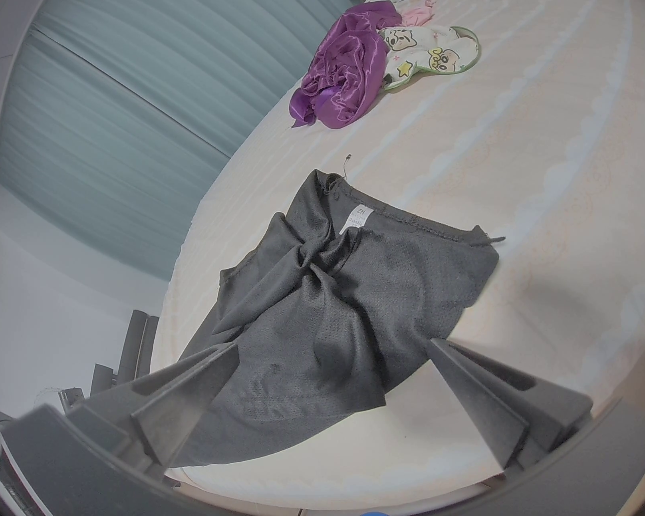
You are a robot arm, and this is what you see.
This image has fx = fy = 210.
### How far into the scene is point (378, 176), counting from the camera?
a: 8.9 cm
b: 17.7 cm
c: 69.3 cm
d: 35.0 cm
b

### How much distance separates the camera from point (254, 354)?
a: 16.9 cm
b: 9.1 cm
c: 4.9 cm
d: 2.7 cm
a

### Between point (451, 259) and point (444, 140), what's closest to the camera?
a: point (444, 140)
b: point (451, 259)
b

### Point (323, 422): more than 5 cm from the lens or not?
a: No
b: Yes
b

